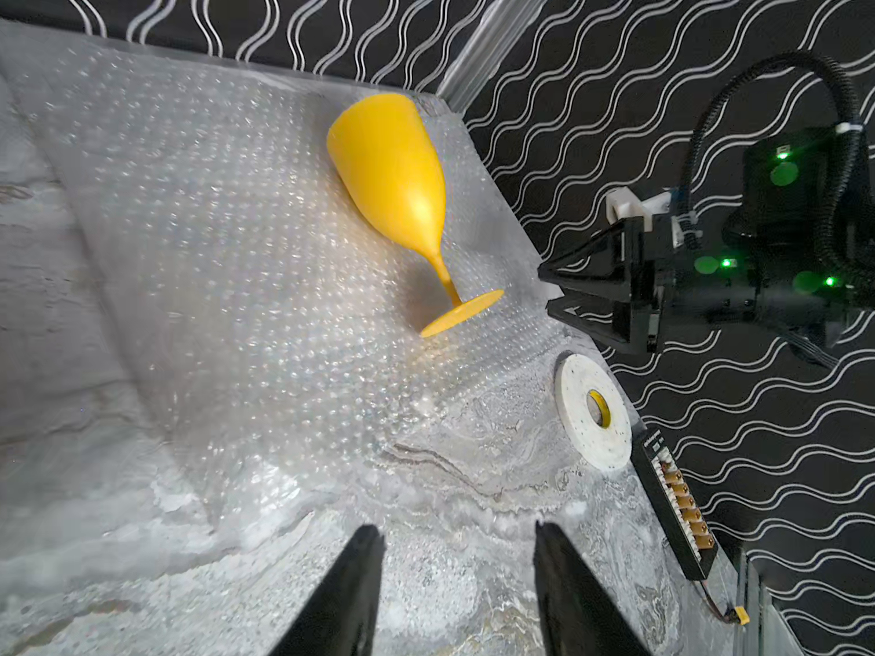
[request] If we only count the gripper's forward direction, how far is the yellow goblet near (396, 180) from the fingertips?
[reply] Approx. 26.4 centimetres.
[request] In the wrist camera image, what side-to-side and up-down translation aligns the tool tip with the yellow goblet near (396, 180)?
[reply] Move 5.4 centimetres left and 5.0 centimetres up.
